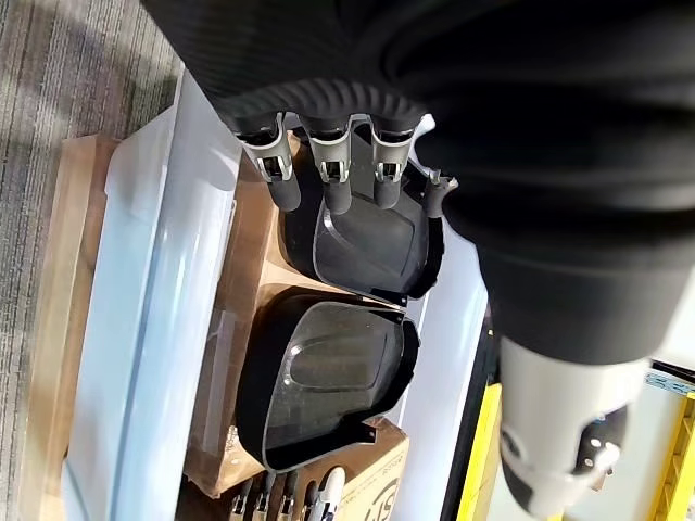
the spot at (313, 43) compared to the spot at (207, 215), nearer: spot at (313, 43)
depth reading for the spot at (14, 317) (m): 0.50
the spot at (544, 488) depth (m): 0.07
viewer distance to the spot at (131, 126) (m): 0.56
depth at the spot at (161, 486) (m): 0.16
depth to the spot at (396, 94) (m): 0.08
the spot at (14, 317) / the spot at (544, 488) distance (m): 0.69
